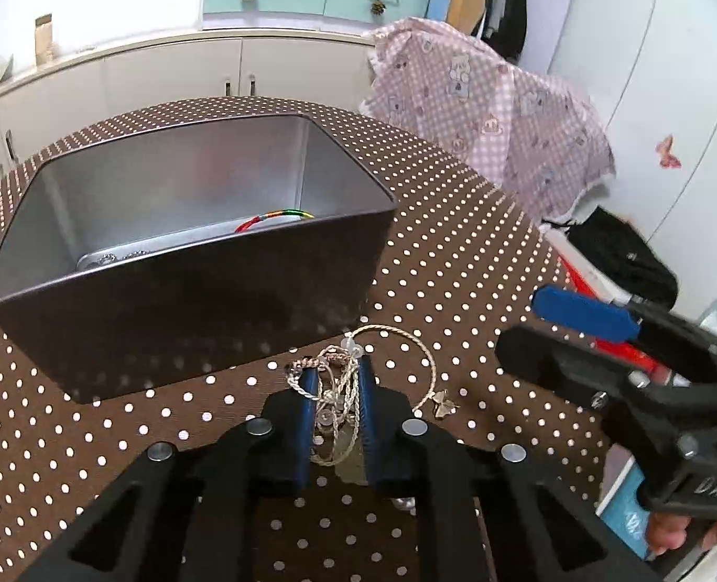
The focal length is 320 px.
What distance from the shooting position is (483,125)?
2.097 feet

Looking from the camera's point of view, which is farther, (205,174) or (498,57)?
(498,57)

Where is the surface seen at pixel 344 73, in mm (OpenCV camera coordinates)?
(-33, -656, 820)

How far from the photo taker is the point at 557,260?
23.1cm

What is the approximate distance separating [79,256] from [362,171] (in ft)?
0.518

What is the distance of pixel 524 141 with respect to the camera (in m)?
0.703

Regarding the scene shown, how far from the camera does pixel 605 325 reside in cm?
12.2

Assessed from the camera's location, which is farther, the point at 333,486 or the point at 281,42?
the point at 281,42

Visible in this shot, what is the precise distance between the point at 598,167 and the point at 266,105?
3.619ft

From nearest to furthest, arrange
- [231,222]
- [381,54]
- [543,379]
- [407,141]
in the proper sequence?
1. [543,379]
2. [231,222]
3. [407,141]
4. [381,54]

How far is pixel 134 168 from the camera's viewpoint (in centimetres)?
12.0

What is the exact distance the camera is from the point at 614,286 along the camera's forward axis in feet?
2.742

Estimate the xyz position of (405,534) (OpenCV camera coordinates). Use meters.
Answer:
(0.019, 0.090, 0.094)

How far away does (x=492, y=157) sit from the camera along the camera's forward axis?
2.145 ft

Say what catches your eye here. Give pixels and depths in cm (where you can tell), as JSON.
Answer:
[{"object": "metal box", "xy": [188, 286], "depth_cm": 8.1}, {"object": "tangled chain necklace", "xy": [335, 391]}]

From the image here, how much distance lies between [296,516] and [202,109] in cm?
39.0

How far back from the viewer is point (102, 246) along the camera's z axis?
139 millimetres

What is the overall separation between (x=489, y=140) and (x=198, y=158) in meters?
0.685
